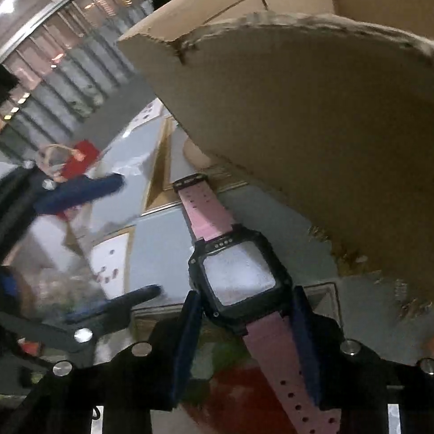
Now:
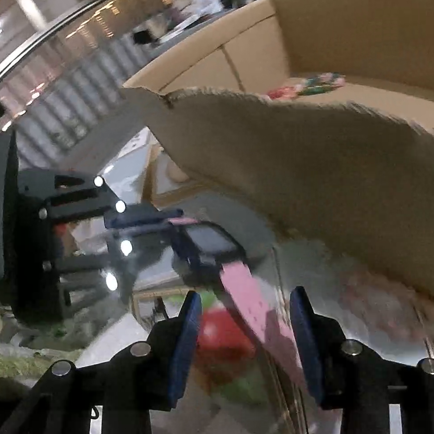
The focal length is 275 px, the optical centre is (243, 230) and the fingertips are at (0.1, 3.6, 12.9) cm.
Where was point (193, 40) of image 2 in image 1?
out of view
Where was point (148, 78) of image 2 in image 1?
[154, 27]
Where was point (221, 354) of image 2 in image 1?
[247, 426]
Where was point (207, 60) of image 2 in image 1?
[239, 8]
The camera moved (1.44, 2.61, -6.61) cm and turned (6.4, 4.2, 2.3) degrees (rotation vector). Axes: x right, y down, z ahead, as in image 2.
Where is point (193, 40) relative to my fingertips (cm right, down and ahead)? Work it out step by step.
Same point in image 1: out of view, so can't triangulate
Depth by eye ≈ 22.0 cm
Right of the camera ≈ -4.9 cm
Down from the camera ≈ -18.6 cm
From the fingertips = (right, down, depth) - fingertips = (-4.9, -18.6, 22.0) - (0.1, 3.6, 12.9) = (-5.0, -22.2, 9.1) cm
Between the fingers? no
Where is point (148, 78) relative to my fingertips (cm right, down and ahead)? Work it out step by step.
Same point in image 1: (154, 27)
Lens distortion: large, but it has little effect on this depth
With the camera's turn undone = (154, 27) rotated by (-6.4, -4.2, -2.3) degrees = (131, 70)
Parallax in x = 131 - 148 = -17 px
Pixels from centre = 131 - 243 = -112 px
Depth = (focal length × move right - pixels from centre × move ahead) / parallax = (275 × 1.44 - (-112) × (-6.61)) / (-17) = (396 - 740.32) / (-17) = -344.32 / (-17) = 20.3 cm
Right of the camera ≈ -8.3 cm
Down from the camera ≈ -13.2 cm
From the fingertips = (right, down, depth) - fingertips = (-8.3, -13.2, 20.3) - (0.1, 3.6, 12.9) = (-8.4, -16.8, 7.4) cm
Between the fingers? no
